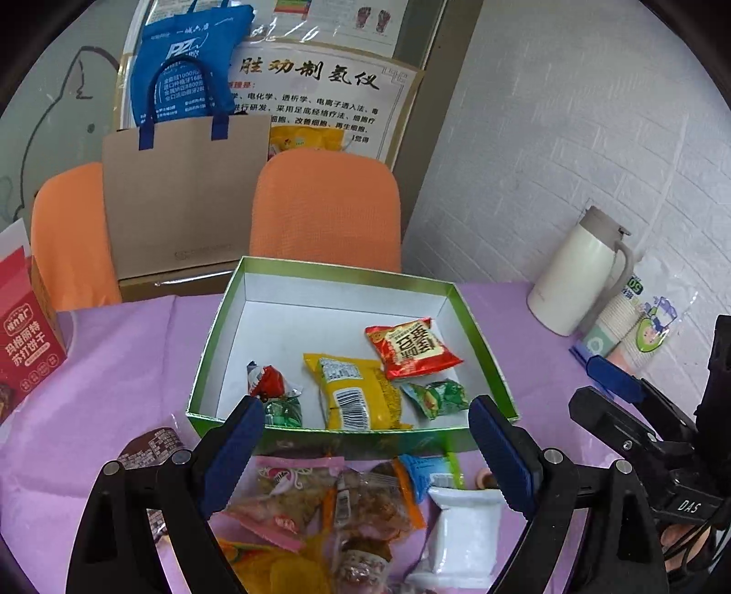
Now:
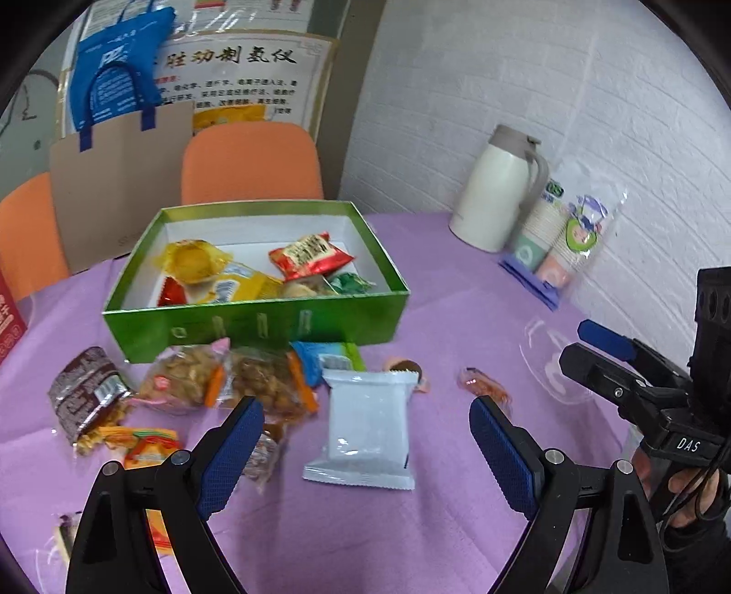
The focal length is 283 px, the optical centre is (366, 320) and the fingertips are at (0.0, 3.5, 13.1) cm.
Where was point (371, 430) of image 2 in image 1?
[470, 547]
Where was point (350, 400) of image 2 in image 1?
[457, 522]
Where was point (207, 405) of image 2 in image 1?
[321, 528]
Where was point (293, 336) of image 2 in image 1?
[403, 451]
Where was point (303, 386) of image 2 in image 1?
[411, 504]
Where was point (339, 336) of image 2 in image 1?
[443, 448]
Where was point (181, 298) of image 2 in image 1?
[280, 391]
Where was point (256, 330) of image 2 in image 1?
[372, 447]
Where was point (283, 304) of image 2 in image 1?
[410, 436]
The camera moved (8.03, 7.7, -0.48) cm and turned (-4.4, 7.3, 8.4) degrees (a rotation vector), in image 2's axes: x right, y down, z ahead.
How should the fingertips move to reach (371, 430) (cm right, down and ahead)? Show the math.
Match in image 1: (470, 547)
Lens distortion: too large to triangulate
Depth by eye ≈ 18.2 cm
Right of the camera ≈ 0.3 cm
Down from the camera ≈ 7.5 cm
From the fingertips = (right, down, depth) - fingertips = (0.3, 7.5, 18.2) - (0.0, 3.5, 13.1) = (0.3, 4.0, 5.1) cm
Between the fingers? no
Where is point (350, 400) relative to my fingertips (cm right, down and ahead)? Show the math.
Match in image 1: (457, 522)
Lens distortion: too large to triangulate
Depth by eye ≈ 19.5 cm
Right of the camera ≈ -1.2 cm
Down from the camera ≈ 5.7 cm
From the fingertips = (right, down, depth) - fingertips = (-1.2, 5.7, 19.5) - (0.0, 3.5, 13.1) = (-1.2, 2.2, 6.4) cm
Between the fingers? no
